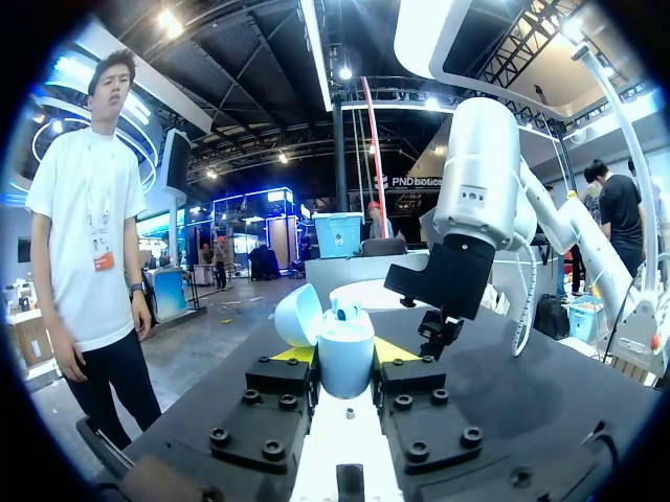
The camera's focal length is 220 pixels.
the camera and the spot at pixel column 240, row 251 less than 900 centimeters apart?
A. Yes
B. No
A. Yes
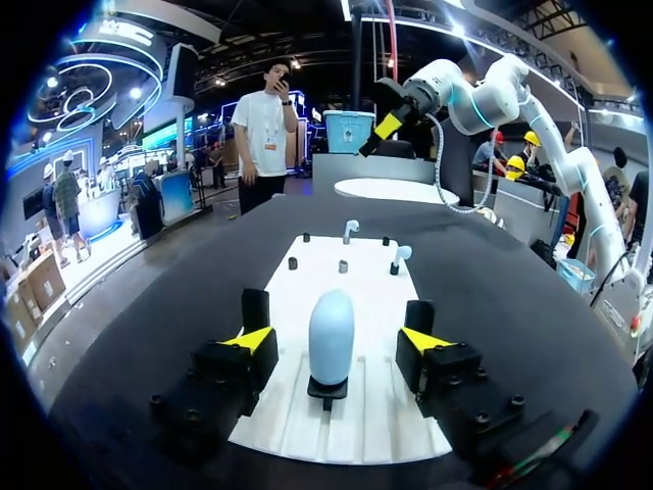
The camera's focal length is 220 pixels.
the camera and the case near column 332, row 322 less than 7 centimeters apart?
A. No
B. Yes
A. No
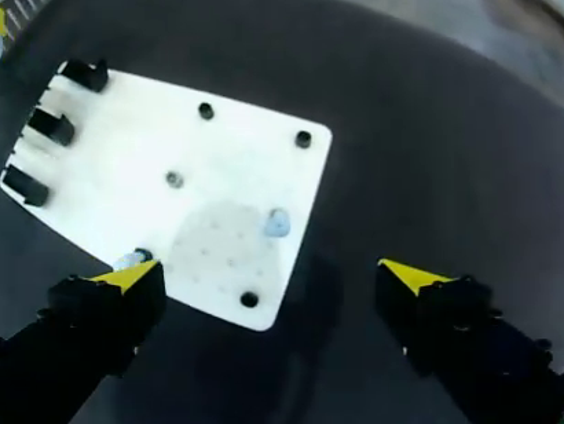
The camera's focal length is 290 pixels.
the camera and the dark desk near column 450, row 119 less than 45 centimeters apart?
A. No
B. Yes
B. Yes
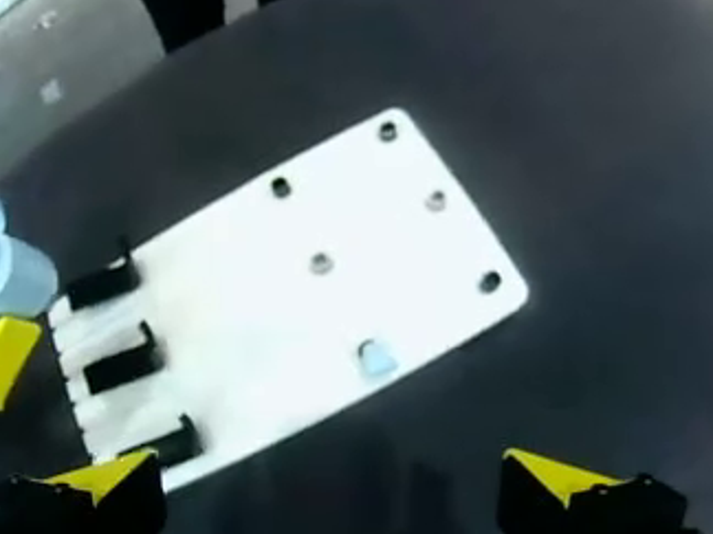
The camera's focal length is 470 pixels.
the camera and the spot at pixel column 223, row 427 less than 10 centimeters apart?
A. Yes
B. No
B. No
